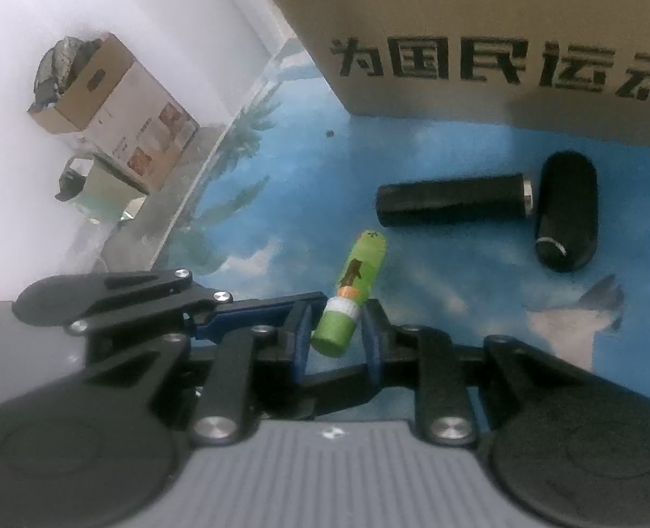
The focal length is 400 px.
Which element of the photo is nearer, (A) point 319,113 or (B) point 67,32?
(A) point 319,113

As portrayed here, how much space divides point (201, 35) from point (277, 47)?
0.249 meters

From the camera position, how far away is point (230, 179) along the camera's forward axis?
0.304m

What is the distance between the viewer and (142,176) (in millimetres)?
1237

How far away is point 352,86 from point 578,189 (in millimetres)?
151

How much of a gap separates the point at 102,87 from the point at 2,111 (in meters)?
0.506

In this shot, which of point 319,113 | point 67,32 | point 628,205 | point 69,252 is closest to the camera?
point 628,205

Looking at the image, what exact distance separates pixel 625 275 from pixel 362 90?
185 millimetres

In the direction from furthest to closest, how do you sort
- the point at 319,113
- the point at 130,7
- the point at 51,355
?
the point at 130,7, the point at 319,113, the point at 51,355

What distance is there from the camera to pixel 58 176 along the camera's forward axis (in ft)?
4.281

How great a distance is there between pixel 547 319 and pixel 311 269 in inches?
5.14

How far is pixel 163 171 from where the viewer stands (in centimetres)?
128.6

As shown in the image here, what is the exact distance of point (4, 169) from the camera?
1.128 m

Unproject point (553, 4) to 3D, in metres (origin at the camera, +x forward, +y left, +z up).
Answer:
(0.111, -0.088, 0.097)

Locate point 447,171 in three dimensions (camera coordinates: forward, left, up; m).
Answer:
(0.215, -0.069, 0.051)

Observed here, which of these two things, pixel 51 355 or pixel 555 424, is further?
pixel 51 355

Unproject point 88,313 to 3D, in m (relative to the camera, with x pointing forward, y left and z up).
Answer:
(0.149, 0.100, -0.023)

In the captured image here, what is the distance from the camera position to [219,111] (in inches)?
46.88

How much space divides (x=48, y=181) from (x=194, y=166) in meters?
0.666

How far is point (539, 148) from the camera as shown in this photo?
19.1cm

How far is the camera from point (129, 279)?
171 mm

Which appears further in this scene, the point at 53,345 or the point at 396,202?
the point at 396,202

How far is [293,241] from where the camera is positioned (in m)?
0.247
